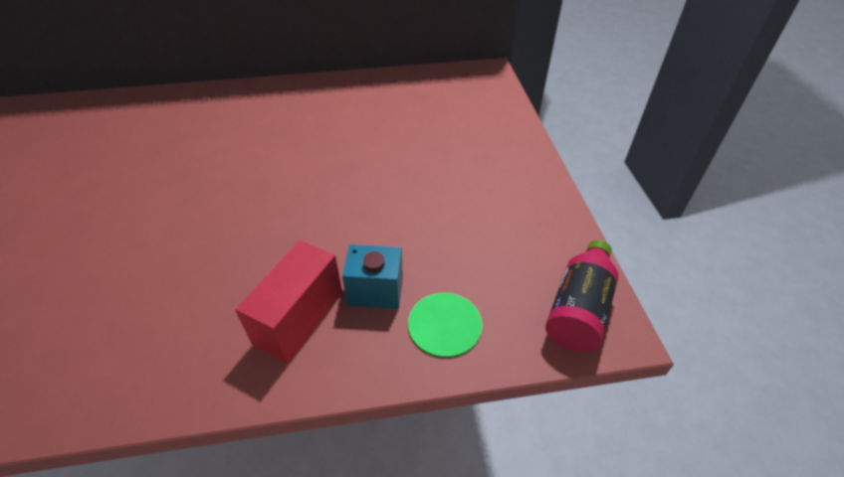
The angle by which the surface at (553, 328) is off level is 90°.
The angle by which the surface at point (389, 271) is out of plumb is 89°.
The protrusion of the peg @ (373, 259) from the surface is 1.0 cm.
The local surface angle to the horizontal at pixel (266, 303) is 0°.
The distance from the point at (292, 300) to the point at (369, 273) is 9.4 cm.
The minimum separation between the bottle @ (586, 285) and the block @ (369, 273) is 17.5 cm.
